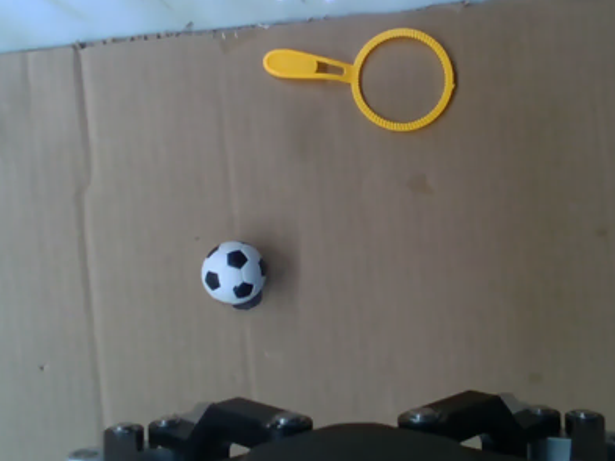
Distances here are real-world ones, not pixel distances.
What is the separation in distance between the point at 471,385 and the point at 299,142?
0.175 m

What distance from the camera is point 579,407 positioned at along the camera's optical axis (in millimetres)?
410

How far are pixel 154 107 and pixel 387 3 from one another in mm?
151

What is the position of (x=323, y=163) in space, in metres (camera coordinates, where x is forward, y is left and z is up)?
(0.416, -0.009, 0.040)

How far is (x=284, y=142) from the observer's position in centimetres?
41.7

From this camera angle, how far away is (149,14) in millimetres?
426

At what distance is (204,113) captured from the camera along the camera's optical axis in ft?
1.377

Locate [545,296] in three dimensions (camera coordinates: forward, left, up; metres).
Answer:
(0.409, -0.140, -0.039)

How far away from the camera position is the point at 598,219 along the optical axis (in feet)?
1.331

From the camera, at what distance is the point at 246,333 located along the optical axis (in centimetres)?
42.2

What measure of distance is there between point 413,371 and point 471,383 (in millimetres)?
35

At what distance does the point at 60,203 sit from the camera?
0.426 metres

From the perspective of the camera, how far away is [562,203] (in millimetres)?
407

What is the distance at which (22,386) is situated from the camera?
43.1 centimetres

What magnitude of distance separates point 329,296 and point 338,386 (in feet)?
0.176

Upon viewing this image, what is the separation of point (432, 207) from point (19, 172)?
241 millimetres

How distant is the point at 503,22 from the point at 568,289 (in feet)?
0.536

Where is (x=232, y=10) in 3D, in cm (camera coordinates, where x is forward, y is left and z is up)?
(42.3, 4.5, 13.2)
